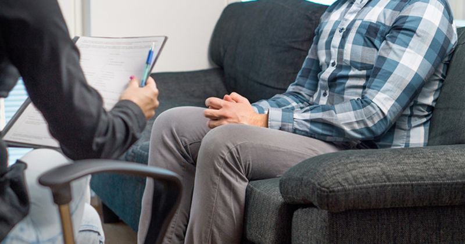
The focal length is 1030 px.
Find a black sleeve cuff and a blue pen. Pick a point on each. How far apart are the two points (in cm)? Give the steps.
Black sleeve cuff: pixel (133, 112), depth ≈ 274.1 cm
Blue pen: pixel (147, 65), depth ≈ 290.5 cm
Difference in the image plane ≈ 13.5 cm
Depth difference = 290.5 − 274.1 = 16.4 cm
Distance = √(difference in the image plane² + depth difference²) = √(13.5² + 16.4²) = 21.2 cm
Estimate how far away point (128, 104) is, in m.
2.759
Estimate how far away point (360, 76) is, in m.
3.903
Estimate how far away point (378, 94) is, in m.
3.708
